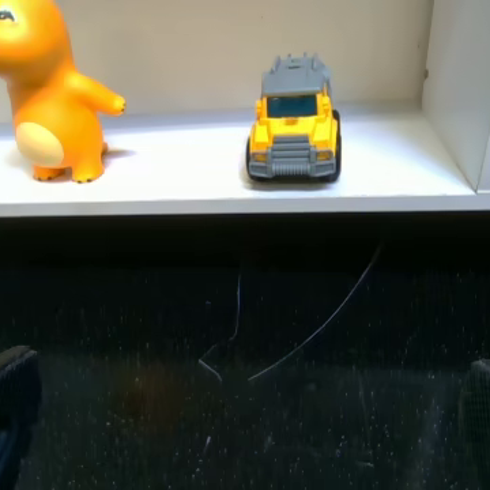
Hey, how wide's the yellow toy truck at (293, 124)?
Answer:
5.4 cm
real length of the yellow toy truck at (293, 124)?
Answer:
8.1 cm
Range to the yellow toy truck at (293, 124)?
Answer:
28.7 cm
